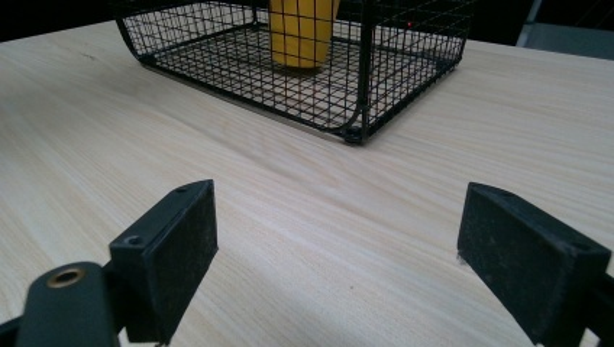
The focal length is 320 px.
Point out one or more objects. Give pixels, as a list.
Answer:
- wire basket (348, 109)

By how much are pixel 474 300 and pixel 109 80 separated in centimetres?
39.2

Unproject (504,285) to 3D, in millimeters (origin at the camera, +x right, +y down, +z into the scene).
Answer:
(48, 27, 76)

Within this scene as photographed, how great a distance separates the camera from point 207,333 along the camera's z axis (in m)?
0.129

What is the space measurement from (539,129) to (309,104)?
0.185m

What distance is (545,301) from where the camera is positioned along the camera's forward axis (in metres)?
0.063

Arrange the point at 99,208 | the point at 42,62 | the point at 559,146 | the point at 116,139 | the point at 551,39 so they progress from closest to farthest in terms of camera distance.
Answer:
the point at 99,208 → the point at 559,146 → the point at 116,139 → the point at 42,62 → the point at 551,39

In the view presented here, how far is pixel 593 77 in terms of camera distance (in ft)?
1.039

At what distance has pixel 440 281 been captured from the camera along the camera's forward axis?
5.70 inches

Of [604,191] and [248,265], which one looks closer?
[248,265]

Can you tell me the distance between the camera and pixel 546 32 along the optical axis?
1619mm

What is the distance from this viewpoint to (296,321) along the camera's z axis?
0.432ft

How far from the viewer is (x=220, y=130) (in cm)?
25.4

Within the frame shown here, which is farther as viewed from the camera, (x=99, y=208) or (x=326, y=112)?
(x=326, y=112)

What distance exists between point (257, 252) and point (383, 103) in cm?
18.1

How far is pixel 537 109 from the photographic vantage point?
0.269 m

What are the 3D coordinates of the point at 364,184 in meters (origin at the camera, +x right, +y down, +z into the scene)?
(0.036, 0.007, 0.199)

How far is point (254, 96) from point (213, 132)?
0.068 m
